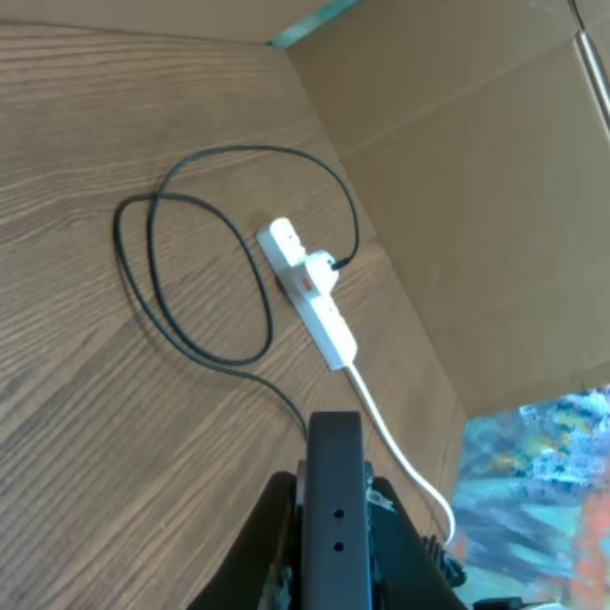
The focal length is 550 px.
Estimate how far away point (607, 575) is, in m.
1.186
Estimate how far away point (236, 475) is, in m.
0.505
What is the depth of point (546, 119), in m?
0.892
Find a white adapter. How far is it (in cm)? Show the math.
Pixel: (307, 273)
Edges: (277, 219), (355, 356)
Span in the image = √((355 - 277)² + (356 - 219)²) = 158 px
Physical span ≈ 20.6 cm
Distance from the camera = focal length · physical span / span in the image = 550 · 20.6 / 158 = 71.7 cm
